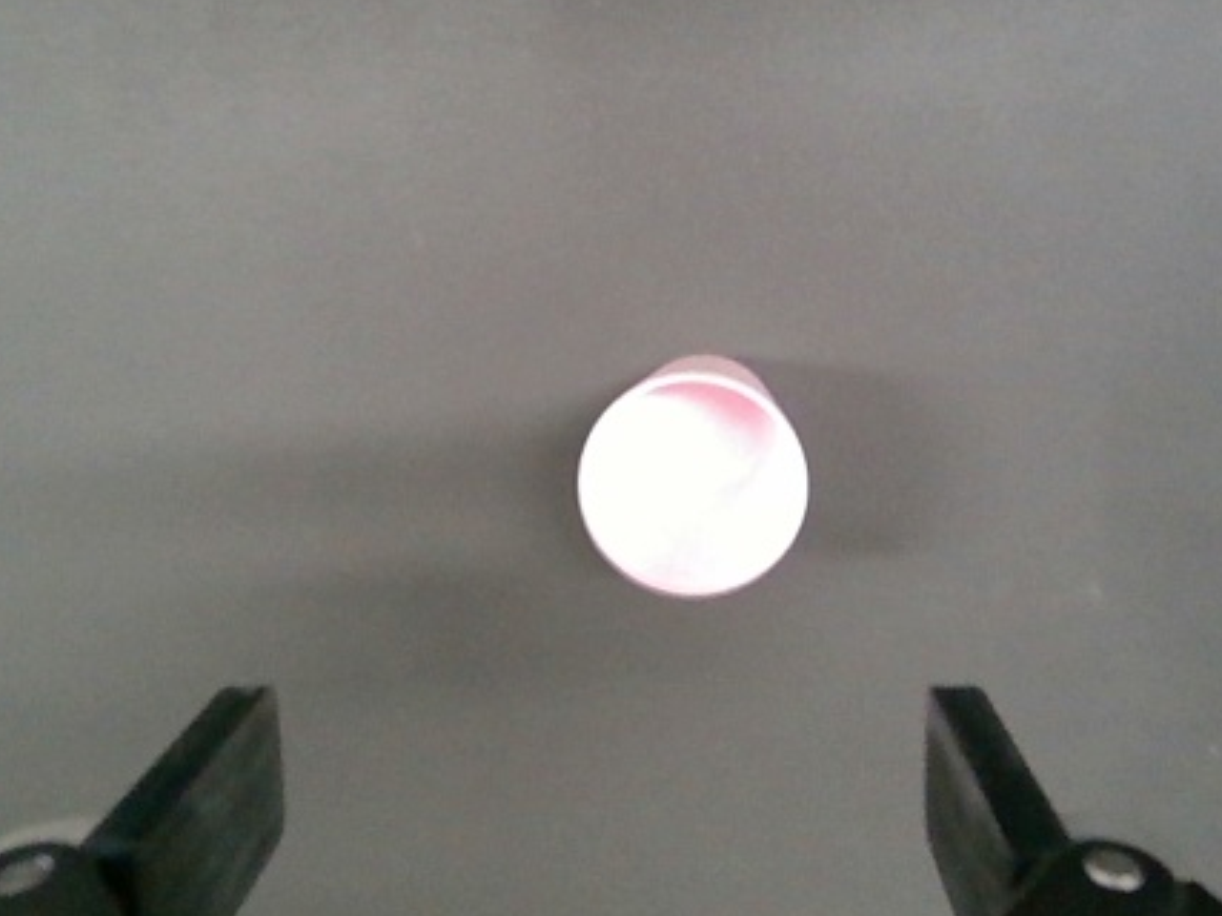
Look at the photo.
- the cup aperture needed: 3in
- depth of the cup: 15in
